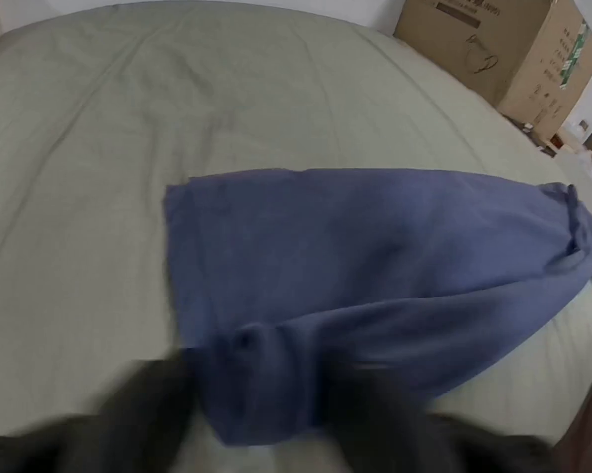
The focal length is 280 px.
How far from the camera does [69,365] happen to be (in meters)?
0.10

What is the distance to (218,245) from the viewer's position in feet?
0.51

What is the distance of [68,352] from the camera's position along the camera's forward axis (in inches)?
3.98

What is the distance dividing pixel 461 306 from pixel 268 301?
120mm

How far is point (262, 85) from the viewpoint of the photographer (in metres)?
0.30

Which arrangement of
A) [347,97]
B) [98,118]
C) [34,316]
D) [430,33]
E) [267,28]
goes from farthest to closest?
[430,33]
[267,28]
[347,97]
[98,118]
[34,316]

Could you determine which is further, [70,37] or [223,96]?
[70,37]

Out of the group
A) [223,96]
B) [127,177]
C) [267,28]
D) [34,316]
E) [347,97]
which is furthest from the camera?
[267,28]

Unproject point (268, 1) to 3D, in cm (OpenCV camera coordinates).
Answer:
(-6.7, -81.5, 75.8)

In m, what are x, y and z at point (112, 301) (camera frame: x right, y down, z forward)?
(-0.094, 0.035, 0.124)

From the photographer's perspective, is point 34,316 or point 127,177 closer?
point 34,316

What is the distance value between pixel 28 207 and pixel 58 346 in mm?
108

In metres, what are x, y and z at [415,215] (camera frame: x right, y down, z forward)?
(0.084, -0.014, 0.188)

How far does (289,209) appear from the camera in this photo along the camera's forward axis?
0.575 ft

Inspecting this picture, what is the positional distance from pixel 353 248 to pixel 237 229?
69 mm

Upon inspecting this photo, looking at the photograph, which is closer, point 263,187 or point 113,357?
point 113,357

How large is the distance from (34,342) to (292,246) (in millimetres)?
154

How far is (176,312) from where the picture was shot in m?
0.13

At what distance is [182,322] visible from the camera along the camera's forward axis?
12.7 centimetres

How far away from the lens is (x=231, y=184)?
0.603ft

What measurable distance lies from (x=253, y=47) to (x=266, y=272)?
414 millimetres

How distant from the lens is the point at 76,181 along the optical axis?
6.26 inches

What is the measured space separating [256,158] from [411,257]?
13.5 centimetres
